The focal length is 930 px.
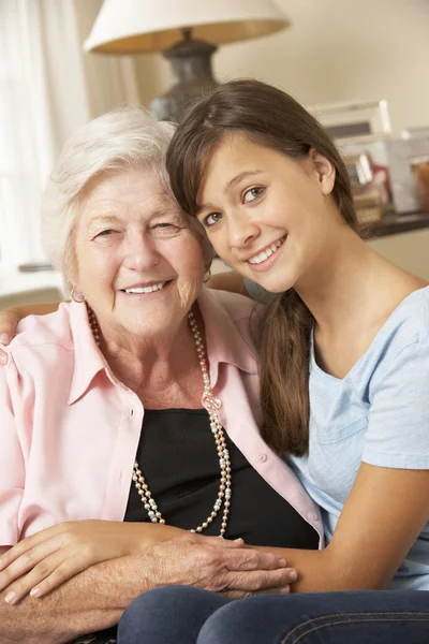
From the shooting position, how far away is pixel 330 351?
5.05 feet

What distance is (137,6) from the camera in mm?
2984

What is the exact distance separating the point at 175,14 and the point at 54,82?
0.64 meters

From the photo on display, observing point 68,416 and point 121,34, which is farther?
point 121,34

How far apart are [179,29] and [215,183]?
202 centimetres

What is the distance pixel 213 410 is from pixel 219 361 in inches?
4.1

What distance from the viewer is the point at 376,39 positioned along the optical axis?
390cm

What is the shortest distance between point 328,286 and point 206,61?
2.01 meters

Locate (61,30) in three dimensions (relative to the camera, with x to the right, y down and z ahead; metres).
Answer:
(-0.56, -1.07, 3.44)

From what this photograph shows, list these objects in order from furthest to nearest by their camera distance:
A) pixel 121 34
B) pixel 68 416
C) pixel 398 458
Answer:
pixel 121 34
pixel 68 416
pixel 398 458

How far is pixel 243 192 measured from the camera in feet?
4.77

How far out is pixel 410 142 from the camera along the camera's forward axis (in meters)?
3.04

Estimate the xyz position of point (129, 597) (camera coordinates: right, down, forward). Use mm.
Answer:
(-125, 402, 1361)

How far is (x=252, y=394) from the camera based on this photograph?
5.72ft

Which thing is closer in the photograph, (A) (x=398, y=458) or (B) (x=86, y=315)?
(A) (x=398, y=458)

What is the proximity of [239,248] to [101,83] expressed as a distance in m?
2.36

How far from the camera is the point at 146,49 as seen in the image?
3.35 meters

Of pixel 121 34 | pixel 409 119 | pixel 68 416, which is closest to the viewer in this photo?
pixel 68 416

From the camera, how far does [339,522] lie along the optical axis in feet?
4.54

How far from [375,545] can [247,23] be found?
2407 millimetres

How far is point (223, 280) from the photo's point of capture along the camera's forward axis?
201 cm

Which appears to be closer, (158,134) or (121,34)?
(158,134)

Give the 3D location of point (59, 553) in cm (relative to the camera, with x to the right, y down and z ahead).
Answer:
(-23, 34, 138)
